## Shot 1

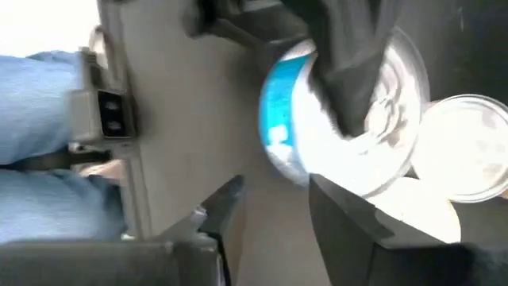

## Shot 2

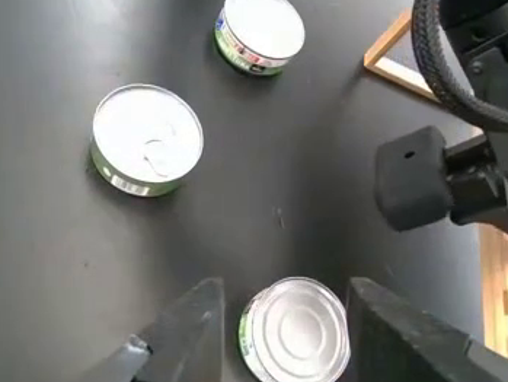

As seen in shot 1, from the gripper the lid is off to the right.
